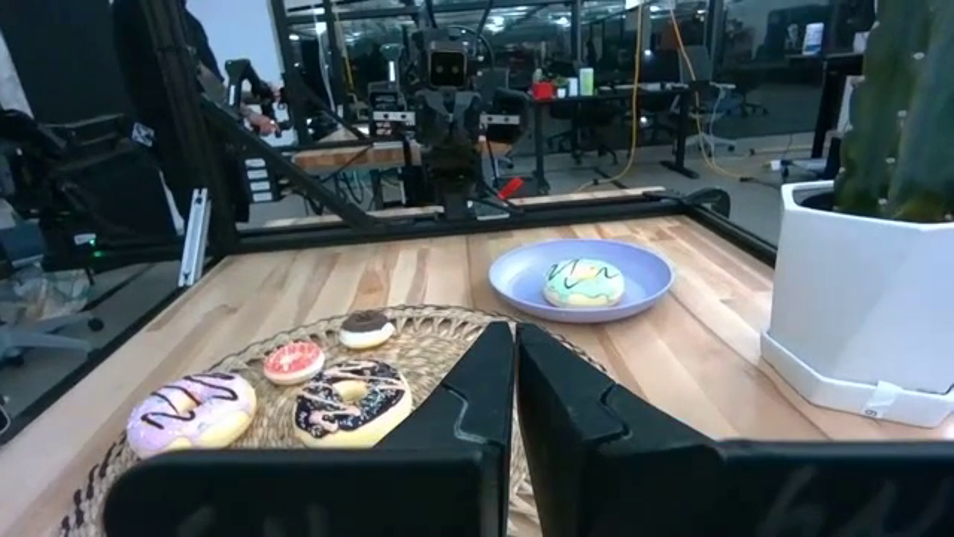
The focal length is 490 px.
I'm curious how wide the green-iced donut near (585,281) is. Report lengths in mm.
78 mm
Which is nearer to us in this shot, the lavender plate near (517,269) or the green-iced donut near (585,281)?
the green-iced donut
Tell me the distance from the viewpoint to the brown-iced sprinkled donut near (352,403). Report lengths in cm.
32.8 cm
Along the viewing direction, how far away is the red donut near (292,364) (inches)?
15.9 in
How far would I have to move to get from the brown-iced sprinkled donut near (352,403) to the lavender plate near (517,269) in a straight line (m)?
0.302 m
